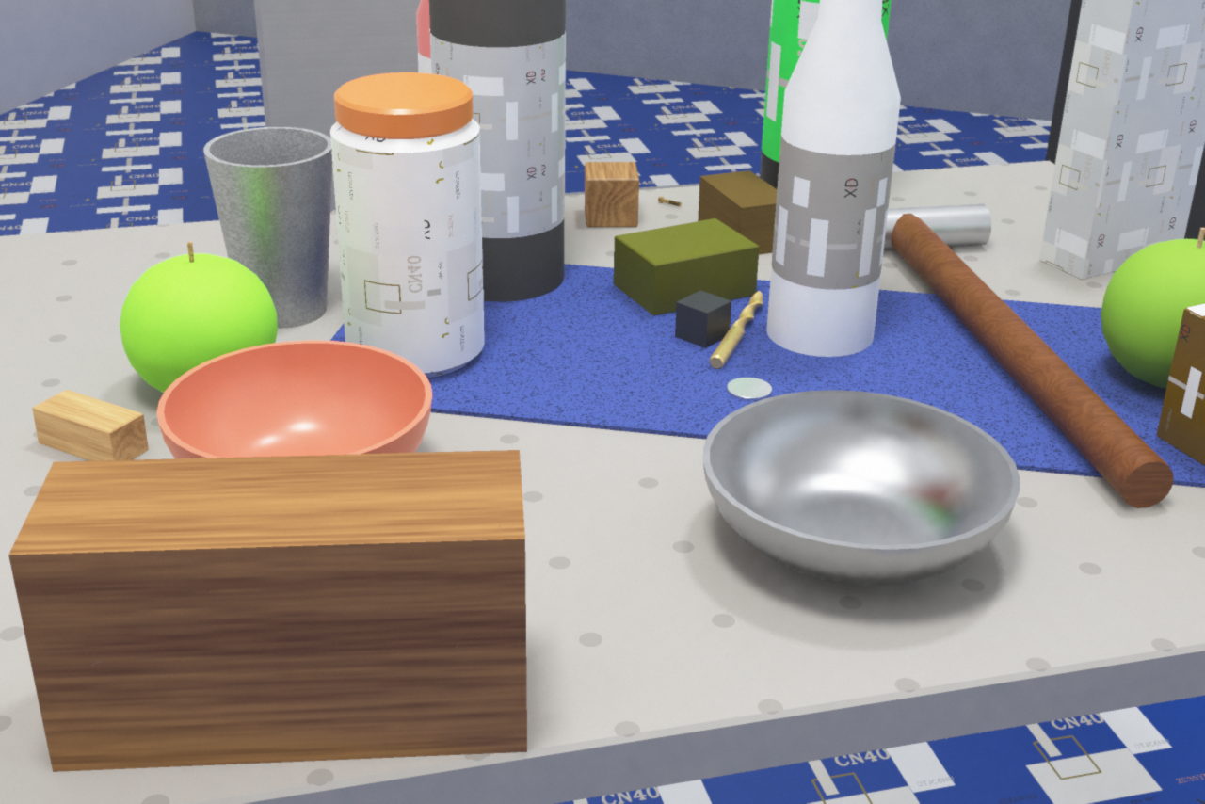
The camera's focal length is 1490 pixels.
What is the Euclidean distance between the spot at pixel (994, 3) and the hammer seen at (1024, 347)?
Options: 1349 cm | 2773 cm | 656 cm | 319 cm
319 cm
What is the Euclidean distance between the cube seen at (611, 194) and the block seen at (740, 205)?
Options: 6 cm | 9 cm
9 cm
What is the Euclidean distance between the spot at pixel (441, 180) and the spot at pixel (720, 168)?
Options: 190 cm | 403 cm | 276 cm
276 cm
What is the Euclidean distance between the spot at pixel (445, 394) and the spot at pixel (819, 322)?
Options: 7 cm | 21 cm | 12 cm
21 cm
